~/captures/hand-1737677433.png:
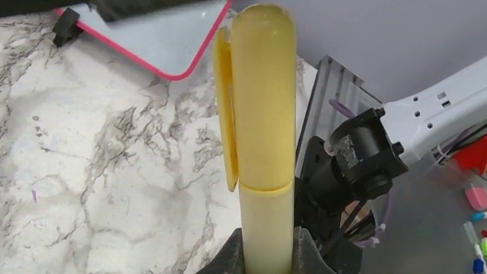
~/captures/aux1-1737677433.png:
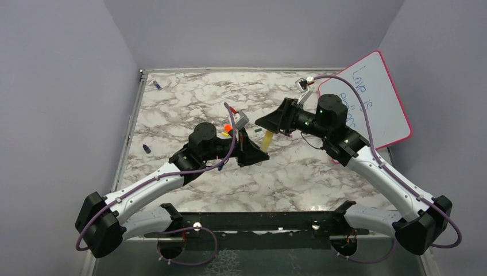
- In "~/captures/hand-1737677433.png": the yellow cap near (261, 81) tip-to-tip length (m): 0.042
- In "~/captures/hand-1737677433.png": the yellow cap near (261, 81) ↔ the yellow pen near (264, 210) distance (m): 0.033
